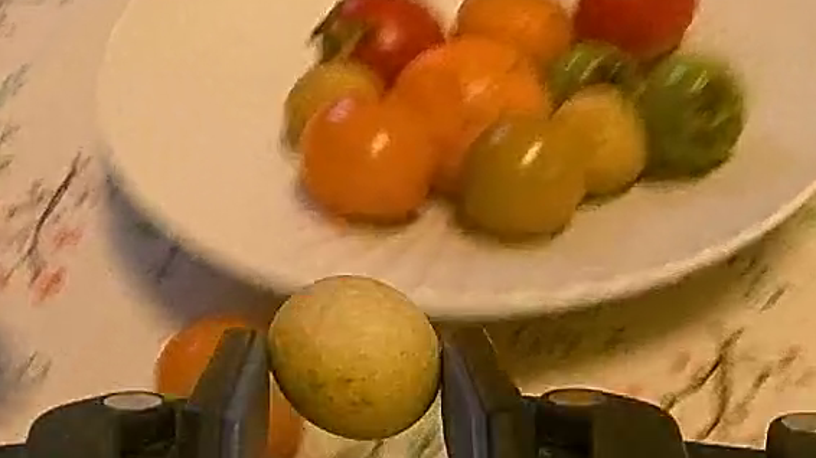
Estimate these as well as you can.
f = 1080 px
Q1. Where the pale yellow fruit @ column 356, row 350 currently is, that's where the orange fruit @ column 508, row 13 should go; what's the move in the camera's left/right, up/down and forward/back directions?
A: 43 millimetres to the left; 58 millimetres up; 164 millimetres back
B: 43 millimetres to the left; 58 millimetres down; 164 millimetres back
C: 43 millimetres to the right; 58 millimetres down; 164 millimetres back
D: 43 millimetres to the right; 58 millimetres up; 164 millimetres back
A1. B

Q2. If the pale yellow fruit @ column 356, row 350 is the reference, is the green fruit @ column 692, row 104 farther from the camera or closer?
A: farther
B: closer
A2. A

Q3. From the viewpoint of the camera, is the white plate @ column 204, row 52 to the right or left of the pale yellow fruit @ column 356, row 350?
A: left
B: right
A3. A

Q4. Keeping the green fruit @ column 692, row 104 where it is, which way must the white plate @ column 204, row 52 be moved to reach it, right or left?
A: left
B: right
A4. B

